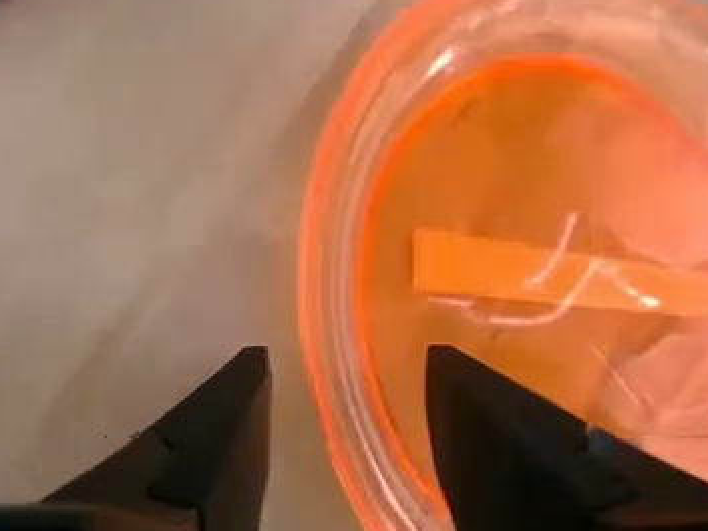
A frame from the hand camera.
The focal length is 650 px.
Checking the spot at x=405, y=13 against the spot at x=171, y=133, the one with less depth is the spot at x=171, y=133.
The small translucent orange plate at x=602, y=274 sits 161 mm from the camera.
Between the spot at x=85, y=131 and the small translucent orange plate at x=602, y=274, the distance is 120 mm.
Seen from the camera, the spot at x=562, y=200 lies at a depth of 159 mm.
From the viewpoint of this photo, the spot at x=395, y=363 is 133 mm away.
